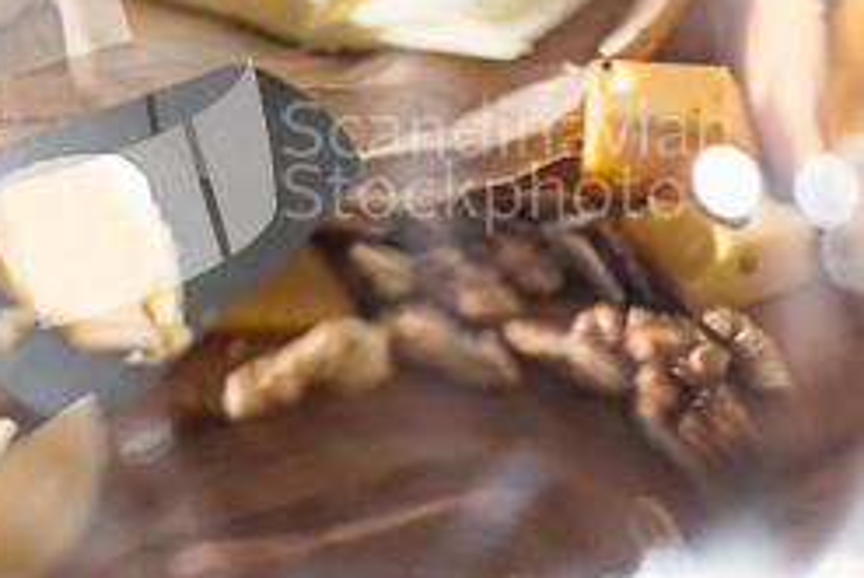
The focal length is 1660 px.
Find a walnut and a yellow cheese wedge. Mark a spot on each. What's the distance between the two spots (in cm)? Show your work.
Walnut: pixel (313, 366), depth ≈ 27.5 cm
Yellow cheese wedge: pixel (722, 250), depth ≈ 27.1 cm
Gap across the image ≈ 6.9 cm
Depth gap = 27.5 - 27.1 = 0.4 cm
Total distance = √(gap across the image² + depth gap²) = √(6.9² + 0.4²) = 6.9 cm
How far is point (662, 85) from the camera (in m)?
0.288
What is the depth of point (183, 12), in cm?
30.3
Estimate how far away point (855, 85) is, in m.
0.280
